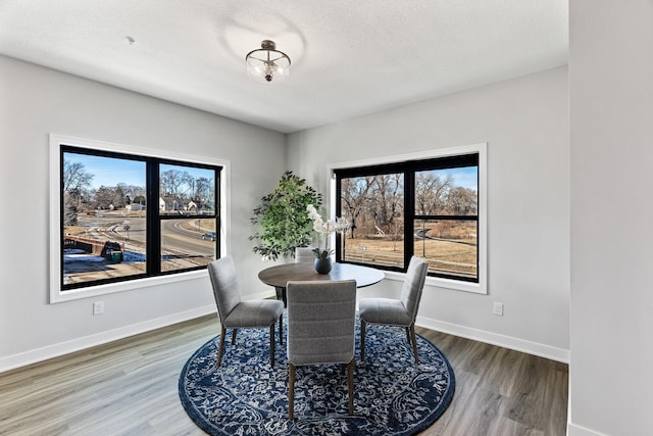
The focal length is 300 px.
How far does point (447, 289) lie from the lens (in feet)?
11.2

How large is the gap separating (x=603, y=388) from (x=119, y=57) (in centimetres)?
413

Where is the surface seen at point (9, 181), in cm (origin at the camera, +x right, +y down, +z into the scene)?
(-273, -32, 256)

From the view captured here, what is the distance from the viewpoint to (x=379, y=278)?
2.80m

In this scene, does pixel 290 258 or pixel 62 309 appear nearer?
pixel 62 309

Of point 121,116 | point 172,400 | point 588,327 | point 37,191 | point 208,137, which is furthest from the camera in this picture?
point 208,137

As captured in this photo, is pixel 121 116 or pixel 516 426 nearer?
pixel 516 426

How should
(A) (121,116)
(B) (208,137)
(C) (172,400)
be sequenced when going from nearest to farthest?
(C) (172,400)
(A) (121,116)
(B) (208,137)

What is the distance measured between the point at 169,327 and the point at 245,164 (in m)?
2.35

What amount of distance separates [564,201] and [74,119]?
15.4 ft

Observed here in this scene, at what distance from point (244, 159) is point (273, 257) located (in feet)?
4.98

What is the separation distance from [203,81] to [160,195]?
1.51m

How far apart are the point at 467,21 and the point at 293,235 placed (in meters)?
3.13

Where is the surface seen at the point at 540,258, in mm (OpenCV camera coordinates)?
(2030, 388, 2828)

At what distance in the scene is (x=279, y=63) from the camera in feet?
7.82

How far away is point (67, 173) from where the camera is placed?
298cm

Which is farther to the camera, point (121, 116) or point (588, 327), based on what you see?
point (121, 116)

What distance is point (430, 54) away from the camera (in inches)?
98.9

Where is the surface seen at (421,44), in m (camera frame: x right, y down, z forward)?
(0.76, -1.37, 2.36)

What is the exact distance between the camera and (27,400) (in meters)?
2.14

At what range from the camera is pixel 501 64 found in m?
2.68

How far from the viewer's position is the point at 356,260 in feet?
14.5

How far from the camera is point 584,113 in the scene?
166cm
